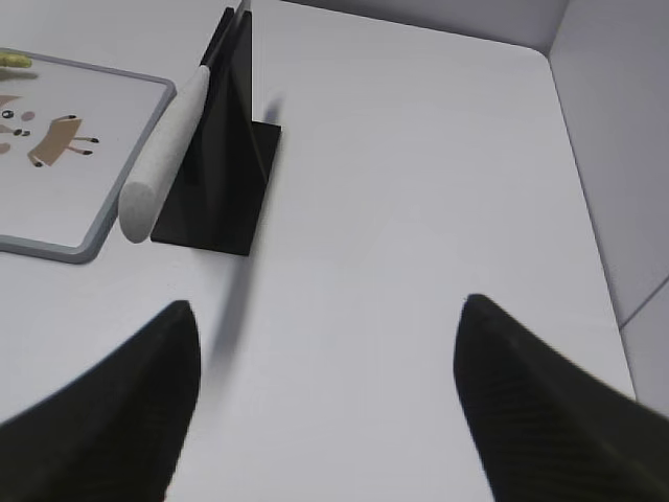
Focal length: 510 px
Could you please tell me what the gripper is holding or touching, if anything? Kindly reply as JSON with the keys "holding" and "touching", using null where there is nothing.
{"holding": null, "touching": null}
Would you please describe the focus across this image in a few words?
Background fairly sharp, nearest dark shapes blurred.
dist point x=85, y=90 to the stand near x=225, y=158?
19.7 cm.
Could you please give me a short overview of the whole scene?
A mostly empty white surface is seen from above, with a pale grey wall along the right side. Towards the upper left are a black upright stand with a white, rounded elongated object beside it, and a grey-edged panel with a cartoon-like animal picture. Two dark, blurred gripper fingers show at the bottom of the view.
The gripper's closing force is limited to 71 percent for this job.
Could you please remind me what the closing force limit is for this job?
The closing force is limited to 71 percent.
